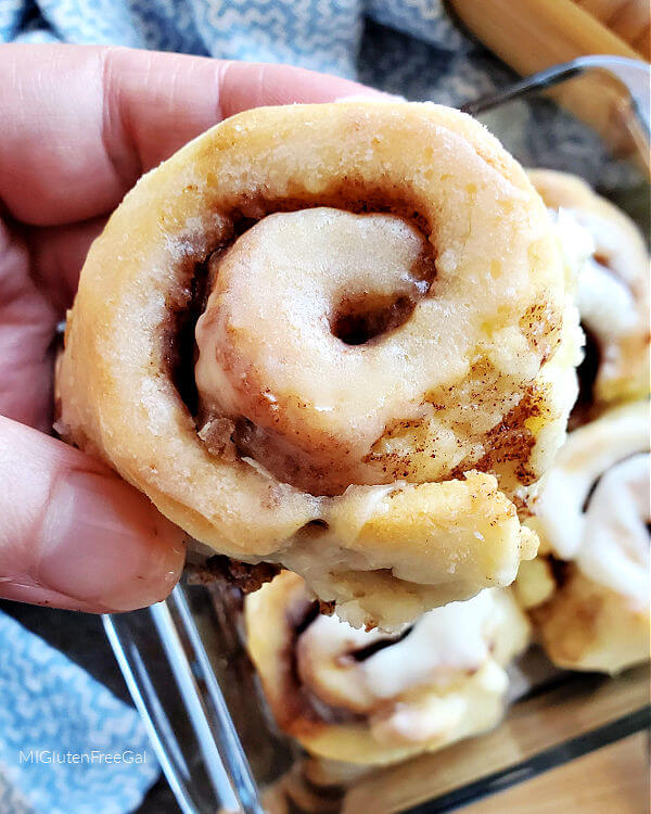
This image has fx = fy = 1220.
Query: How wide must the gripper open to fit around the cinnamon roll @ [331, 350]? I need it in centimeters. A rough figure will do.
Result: My estimate is 7 cm.
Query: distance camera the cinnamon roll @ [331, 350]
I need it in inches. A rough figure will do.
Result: 6 in, roughly.
